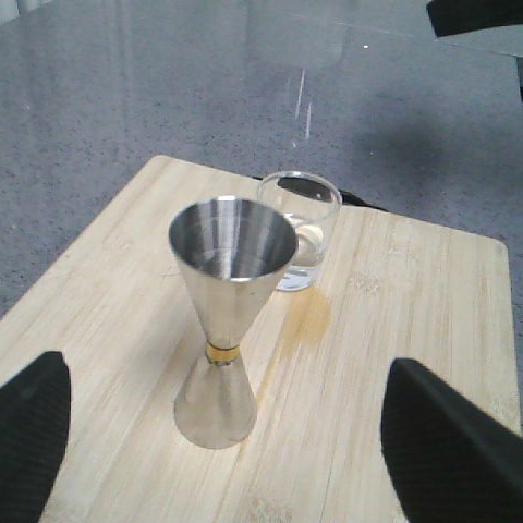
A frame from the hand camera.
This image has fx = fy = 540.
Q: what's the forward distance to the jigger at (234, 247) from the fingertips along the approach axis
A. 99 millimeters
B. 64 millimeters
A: A. 99 millimeters
